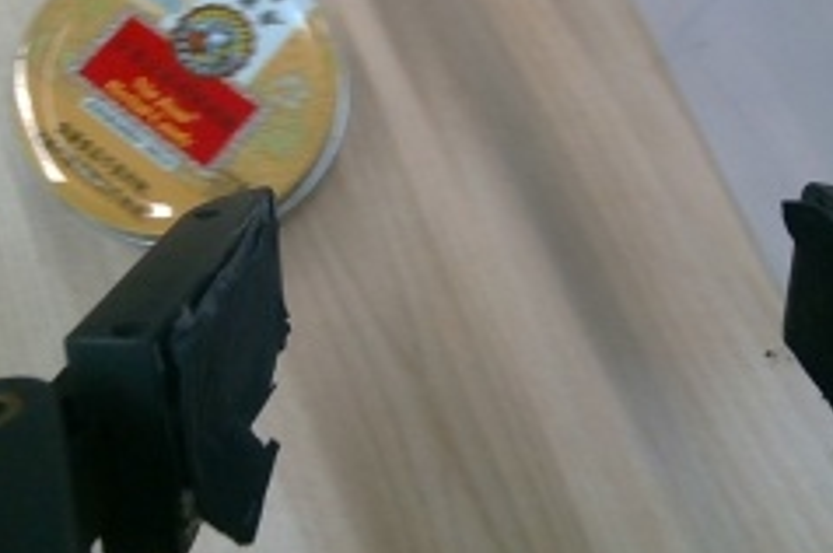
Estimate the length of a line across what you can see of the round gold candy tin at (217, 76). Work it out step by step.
Real size ≈ 6.7 cm
Edge pixels: (23, 121), (333, 50)
Apparent size = √((333 − 23)² + (121 − 50)²) = 318 px
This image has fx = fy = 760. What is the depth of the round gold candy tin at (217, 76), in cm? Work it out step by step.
Depth = focal length × real size / apparent size = 760 × 6.7 / 318 = 16.0 cm
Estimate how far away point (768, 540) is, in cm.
17.7
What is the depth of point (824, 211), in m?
0.091
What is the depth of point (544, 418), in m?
0.179
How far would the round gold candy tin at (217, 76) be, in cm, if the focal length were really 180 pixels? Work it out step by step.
Depth = focal length × real size / apparent size = 180 × 6.7 / 318 = 3.8 cm
